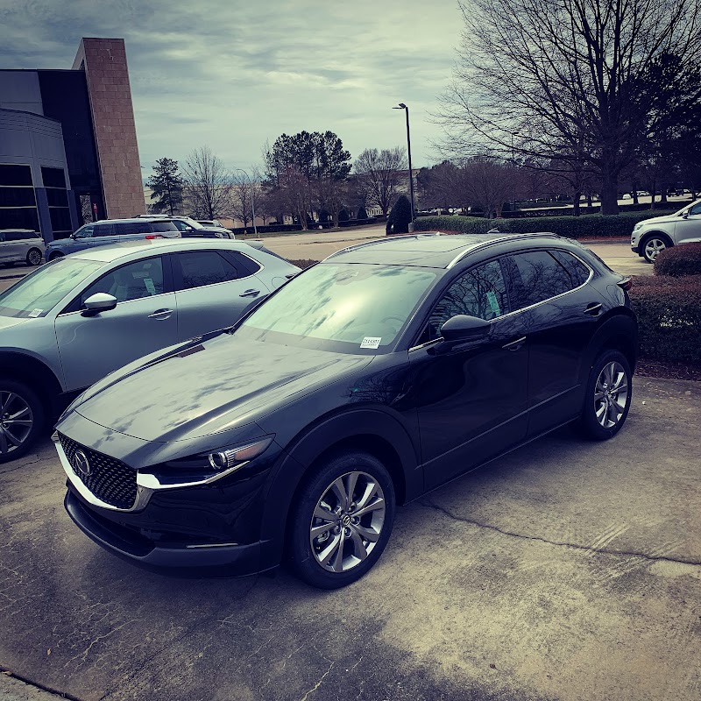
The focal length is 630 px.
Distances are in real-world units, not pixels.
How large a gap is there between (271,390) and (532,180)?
46829 millimetres

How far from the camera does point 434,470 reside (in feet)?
12.2

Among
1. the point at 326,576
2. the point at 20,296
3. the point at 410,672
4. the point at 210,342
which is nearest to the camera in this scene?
the point at 410,672

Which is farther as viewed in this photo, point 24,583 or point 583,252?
point 583,252

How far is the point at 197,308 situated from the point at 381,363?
11.1ft

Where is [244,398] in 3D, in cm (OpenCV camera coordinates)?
(-53, 24, 321)

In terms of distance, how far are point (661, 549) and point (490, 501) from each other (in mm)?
1070

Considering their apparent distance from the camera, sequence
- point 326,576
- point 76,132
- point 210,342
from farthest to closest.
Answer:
point 76,132
point 210,342
point 326,576

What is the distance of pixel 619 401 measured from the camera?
523 centimetres

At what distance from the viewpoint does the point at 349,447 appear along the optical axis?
3.31 meters

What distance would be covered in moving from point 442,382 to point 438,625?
4.36ft

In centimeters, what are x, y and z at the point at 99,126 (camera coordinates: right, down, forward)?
(-1533, -1367, 3875)

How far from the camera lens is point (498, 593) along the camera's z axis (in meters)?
3.25

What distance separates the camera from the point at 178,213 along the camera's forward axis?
77.5 meters

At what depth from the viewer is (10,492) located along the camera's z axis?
4758mm

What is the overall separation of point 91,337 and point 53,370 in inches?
17.2

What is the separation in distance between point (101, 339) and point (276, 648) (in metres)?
3.75

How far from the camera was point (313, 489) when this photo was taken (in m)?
3.09

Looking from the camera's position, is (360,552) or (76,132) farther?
(76,132)

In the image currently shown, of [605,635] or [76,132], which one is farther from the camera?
[76,132]

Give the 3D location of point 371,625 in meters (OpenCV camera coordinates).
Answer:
(0.10, 1.33, 3.06)

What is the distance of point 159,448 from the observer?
2957 mm

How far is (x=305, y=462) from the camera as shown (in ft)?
9.96
